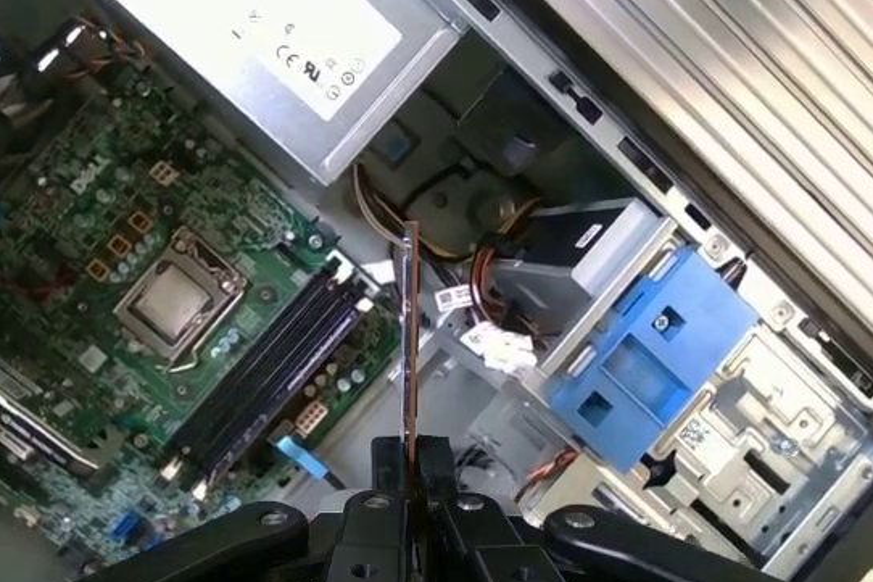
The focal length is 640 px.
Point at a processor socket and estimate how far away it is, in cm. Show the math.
Position in the image: (189, 289)
Edge pixels: (142, 343), (218, 254)
Apparent size = sqrt((218 - 142)^2 + (343 - 254)^2) = 117 px
True size ≈ 6.7 cm
Distance from the camera = focal length * true size / apparent size = 640 * 6.7 / 117 = 36.6 cm
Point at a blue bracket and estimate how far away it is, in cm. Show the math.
Position in the image: (672, 329)
Edge pixels: (582, 438), (718, 276)
Apparent size = sqrt((718 - 582)^2 + (438 - 276)^2) = 212 px
True size ≈ 8.1 cm
Distance from the camera = focal length * true size / apparent size = 640 * 8.1 / 212 = 24.5 cm
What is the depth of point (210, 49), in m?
0.229
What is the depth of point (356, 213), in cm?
39.1
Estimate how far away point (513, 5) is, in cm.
22.8
